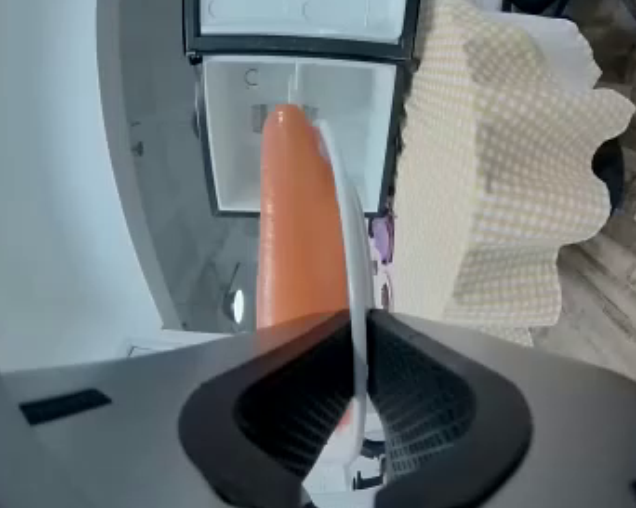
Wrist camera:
What's the distance to point column 372, row 369 from the camera position?
Answer:
11.4 cm
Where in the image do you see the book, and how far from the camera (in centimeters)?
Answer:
book not visible
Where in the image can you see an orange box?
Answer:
no orange box in view
Find the carrot and give the pixel.
Answer:
column 298, row 222
Does point column 307, row 268 sit beyond the 20 cm mark from the camera? Answer yes or no.
Answer:
no
